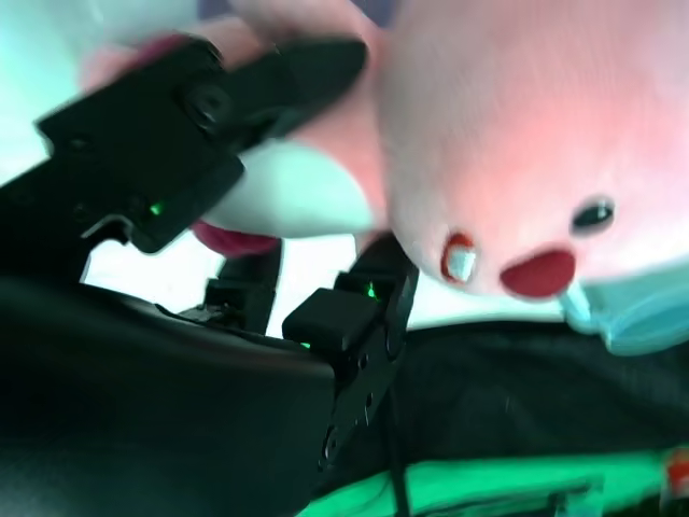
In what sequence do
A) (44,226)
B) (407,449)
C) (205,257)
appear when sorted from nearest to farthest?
1. (44,226)
2. (205,257)
3. (407,449)

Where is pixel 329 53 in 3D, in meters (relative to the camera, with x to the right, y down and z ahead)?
(-0.004, -0.045, 0.091)

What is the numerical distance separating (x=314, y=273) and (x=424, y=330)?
460mm

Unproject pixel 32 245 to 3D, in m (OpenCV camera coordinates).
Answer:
(-0.047, -0.002, 0.063)

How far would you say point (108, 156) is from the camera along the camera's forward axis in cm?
6.8

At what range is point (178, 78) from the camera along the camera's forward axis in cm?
7.3

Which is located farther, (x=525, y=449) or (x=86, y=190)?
(x=525, y=449)

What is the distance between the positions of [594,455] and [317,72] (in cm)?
85.4

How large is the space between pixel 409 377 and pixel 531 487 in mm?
326

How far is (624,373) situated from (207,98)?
2.811 feet

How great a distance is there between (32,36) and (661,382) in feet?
3.025

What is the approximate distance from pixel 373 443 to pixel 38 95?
66.2 cm

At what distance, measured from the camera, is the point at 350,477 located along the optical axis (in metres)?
0.703

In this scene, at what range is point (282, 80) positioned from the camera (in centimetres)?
8.3

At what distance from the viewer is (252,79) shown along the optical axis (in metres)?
0.079

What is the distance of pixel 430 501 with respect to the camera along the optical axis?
69.1cm

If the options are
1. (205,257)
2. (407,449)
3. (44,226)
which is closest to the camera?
(44,226)

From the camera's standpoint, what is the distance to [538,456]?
2.319 feet

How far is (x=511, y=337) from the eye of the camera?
0.734 metres

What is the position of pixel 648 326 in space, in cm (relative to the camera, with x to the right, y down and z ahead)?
(21.7, 4.7, 30.2)

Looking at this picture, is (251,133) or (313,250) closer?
(251,133)

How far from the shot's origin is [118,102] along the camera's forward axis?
0.068 m

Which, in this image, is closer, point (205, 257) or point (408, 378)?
point (205, 257)
